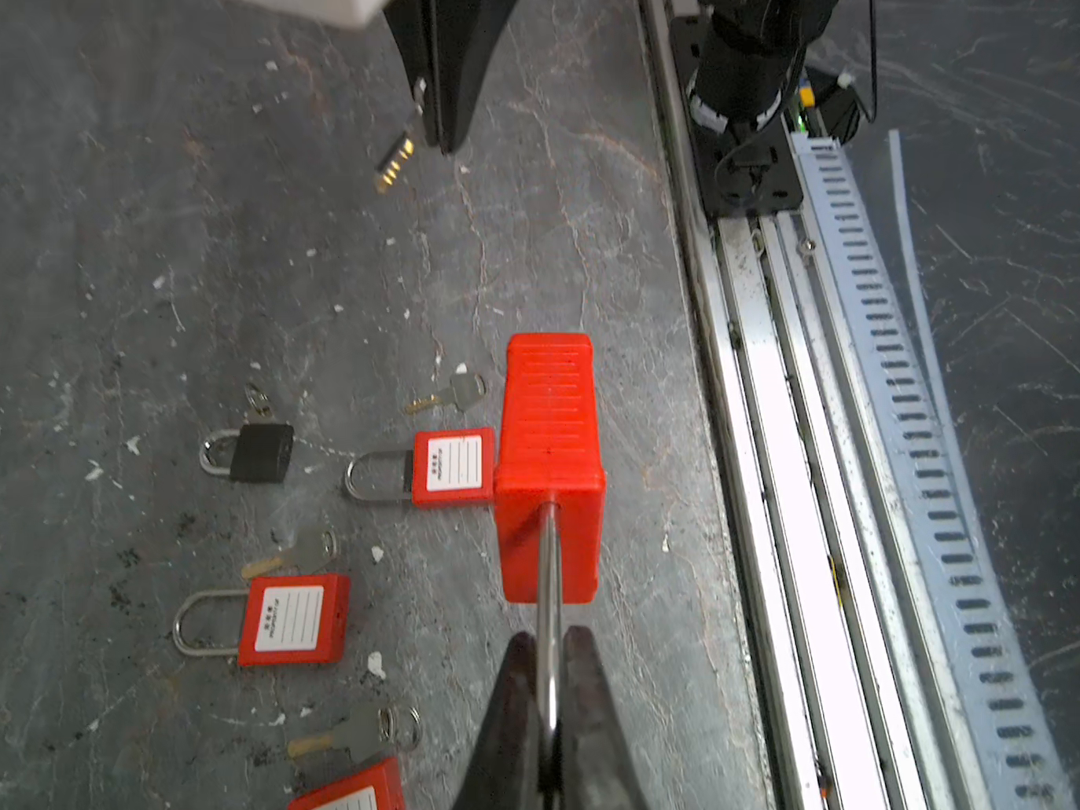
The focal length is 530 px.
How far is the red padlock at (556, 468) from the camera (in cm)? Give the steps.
True size ≈ 2.0 cm
Opposite edges: (493, 467), (603, 469)
Size in pixels = √((603 - 493)² + (469 - 467)²) = 110 px
Distance from the camera = focal length × true size / size in pixels = 530 × 2.0 / 110 = 9.6 cm
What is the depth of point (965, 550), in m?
0.29
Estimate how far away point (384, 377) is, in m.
0.34
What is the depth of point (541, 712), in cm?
7.1
